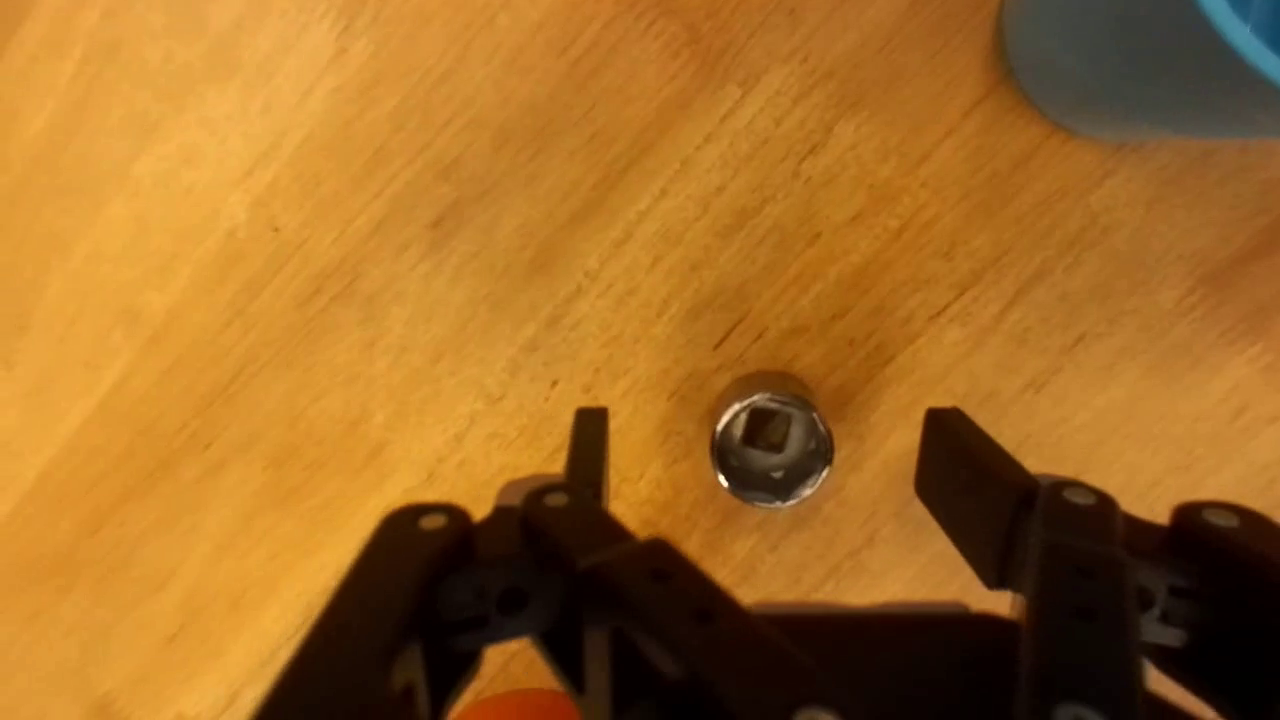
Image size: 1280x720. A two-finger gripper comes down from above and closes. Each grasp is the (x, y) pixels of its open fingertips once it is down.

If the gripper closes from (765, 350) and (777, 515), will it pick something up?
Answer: Yes

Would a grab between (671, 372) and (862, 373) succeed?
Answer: No

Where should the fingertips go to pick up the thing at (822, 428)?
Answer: [[671, 446], [870, 419]]

